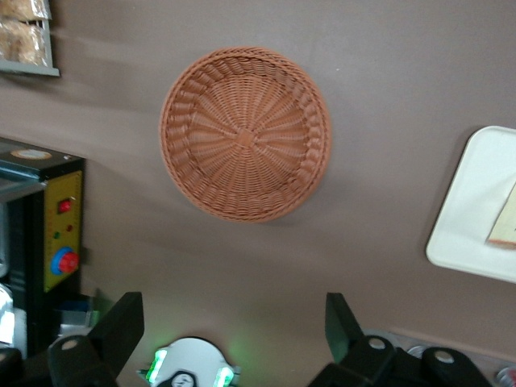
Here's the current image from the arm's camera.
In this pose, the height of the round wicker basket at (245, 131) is 0.058 m.
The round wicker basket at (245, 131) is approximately 0.287 m in width.
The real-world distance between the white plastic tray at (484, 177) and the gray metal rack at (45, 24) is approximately 0.804 m.
